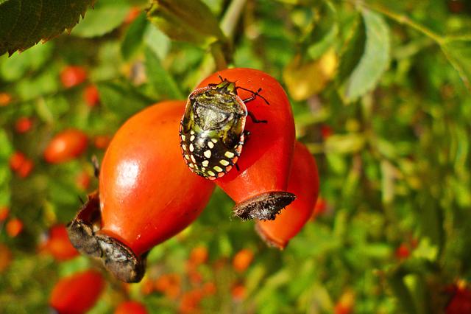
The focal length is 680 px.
- farther from lens, the green leaf near <369, 57> or the blurred red berry near <65, 146>: The blurred red berry.
- camera depth of the yellowing leaf near <310, 75>: 152mm.
- distance between the surface at <132, 200> and the green leaf near <369, 57>: 60mm.
- viewer distance to the surface at <169, 200>: 104mm.
- camera range to the surface at <112, 57>: 247mm.
- viewer distance to the surface at <132, 200>: 103mm.
